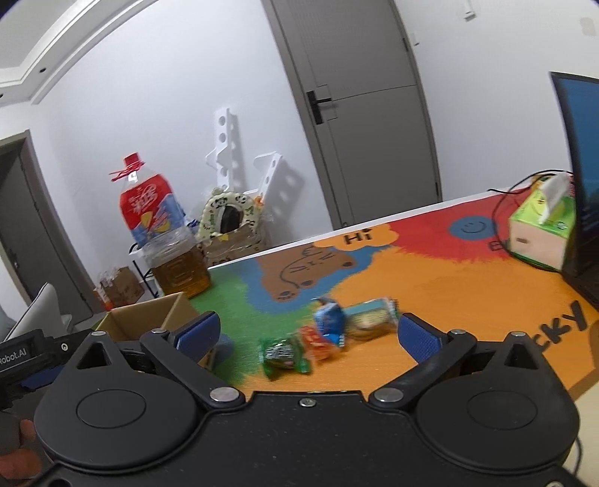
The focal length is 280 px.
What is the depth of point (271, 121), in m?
1.718
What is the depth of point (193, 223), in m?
1.769
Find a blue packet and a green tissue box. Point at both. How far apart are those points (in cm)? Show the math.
Blue packet: at (330, 318), depth ~ 30.1 cm
Green tissue box: at (538, 227), depth ~ 26.8 cm
Offset across the image ~ 29.2 cm
Depth offset = 30.1 - 26.8 = 3.3 cm
Straight-line distance = sqrt(offset across the image**2 + depth offset**2) = sqrt(29.2**2 + 3.3**2) = 29.4 cm
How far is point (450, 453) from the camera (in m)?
0.035
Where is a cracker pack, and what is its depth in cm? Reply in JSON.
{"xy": [370, 318], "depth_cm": 30.0}
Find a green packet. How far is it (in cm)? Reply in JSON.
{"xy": [284, 354], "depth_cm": 28.0}
